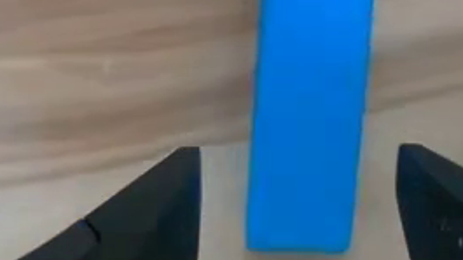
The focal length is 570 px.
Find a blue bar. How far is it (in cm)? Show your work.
Pixel: (311, 88)
Edges: (253, 80), (367, 89)
Size in the image = √((367 - 253)² + (89 - 80)²) = 114 px
Real size ≈ 2.6 cm
Distance = focal length × real size / size in the image = 570 × 2.6 / 114 = 13.0 cm
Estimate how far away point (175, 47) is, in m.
0.14
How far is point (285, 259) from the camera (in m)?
0.15
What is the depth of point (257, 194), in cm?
13.0
